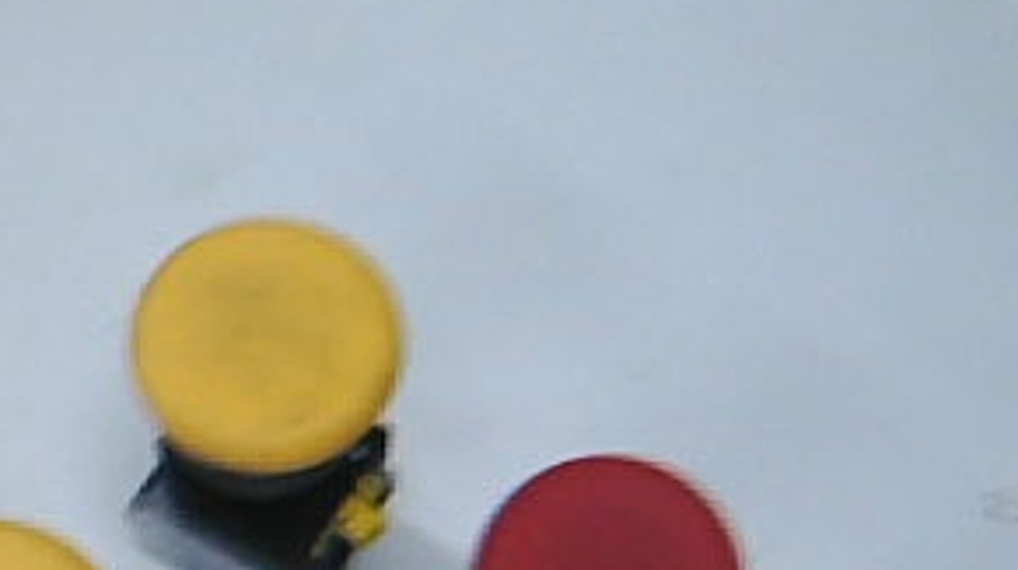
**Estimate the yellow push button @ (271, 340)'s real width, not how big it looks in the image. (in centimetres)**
3.7

